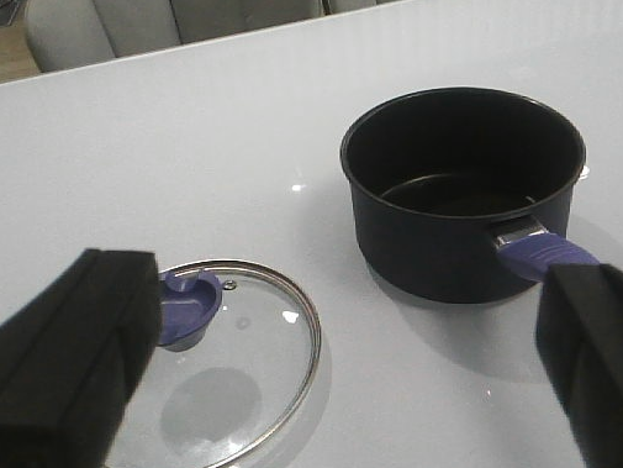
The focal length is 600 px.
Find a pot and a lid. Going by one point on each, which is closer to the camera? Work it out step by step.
Pot: pixel (449, 169), depth ≈ 53.2 cm
Lid: pixel (209, 401), depth ≈ 37.9 cm
Comparison: 37.9 < 53.2
Closer: lid
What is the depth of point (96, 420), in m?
0.08
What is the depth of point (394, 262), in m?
0.41
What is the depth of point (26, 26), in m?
0.94
